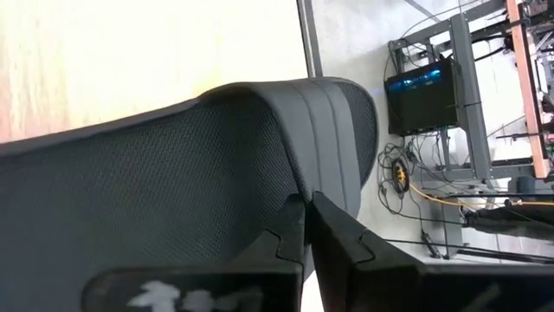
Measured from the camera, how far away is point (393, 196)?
214.1 centimetres

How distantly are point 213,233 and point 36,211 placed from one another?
0.240 ft

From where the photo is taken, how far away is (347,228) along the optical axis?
0.244 ft

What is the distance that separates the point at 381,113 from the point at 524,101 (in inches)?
34.32

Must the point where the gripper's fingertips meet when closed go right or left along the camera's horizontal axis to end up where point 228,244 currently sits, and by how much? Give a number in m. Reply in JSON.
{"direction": "left", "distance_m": 0.036}

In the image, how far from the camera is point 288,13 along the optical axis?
0.739 feet

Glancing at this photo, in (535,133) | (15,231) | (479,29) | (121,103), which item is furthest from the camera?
(479,29)

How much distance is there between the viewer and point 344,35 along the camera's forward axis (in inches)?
76.08

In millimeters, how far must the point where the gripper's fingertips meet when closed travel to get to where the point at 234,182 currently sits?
46

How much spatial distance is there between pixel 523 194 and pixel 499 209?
1.012ft

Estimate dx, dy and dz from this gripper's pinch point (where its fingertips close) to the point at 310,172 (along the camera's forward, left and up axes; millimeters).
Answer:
(5, -2, 13)

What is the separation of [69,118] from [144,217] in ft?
0.178

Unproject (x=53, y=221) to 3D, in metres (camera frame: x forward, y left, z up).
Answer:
(0.115, 0.094, -0.027)

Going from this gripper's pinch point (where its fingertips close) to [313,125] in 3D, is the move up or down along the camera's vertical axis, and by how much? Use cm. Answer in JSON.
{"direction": "up", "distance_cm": 3.3}

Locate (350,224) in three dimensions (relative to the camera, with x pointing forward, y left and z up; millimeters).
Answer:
(77, -20, -19)

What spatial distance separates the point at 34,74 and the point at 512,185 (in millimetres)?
2892

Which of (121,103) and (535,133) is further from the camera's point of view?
(535,133)

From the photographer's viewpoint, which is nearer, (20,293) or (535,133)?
(20,293)

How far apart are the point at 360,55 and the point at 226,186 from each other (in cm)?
213.4

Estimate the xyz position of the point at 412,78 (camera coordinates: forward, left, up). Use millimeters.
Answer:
(2090, -1008, 595)

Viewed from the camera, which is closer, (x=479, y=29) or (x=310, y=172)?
(x=310, y=172)

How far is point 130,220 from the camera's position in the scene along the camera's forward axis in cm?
12.8

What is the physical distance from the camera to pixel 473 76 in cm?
192.5

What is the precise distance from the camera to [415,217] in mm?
2370

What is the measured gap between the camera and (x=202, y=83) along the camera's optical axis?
16.5 cm

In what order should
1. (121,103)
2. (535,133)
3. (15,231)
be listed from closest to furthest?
(15,231)
(121,103)
(535,133)

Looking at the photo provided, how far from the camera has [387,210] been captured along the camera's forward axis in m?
2.071
